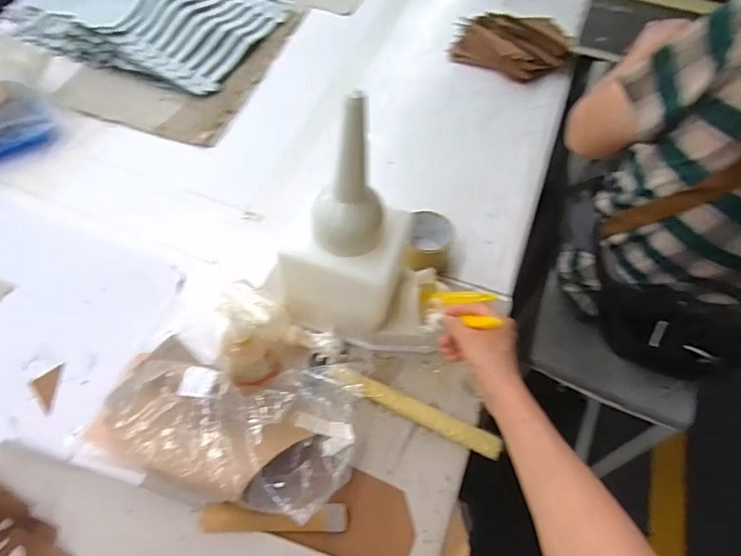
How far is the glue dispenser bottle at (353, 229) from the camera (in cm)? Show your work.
Edges: (364, 93), (292, 317)
Real span parallel to the image plane ≈ 28.0 cm
Span in the image = √((364 − 292)² + (317 − 93)²) = 235 px
Focal length ≈ 480 px
Distance from the camera = focal length × real span ÷ span in the image = 480 × 28.0 ÷ 235 = 57.2 cm
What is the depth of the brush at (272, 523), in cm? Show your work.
Edges: (199, 517), (348, 517)
Real span parallel to the image plane ≈ 17.6 cm
Span in the image = 348 − 199 = 149 px
Distance from the camera = focal length × real span ÷ span in the image = 480 × 17.6 ÷ 149 = 56.7 cm
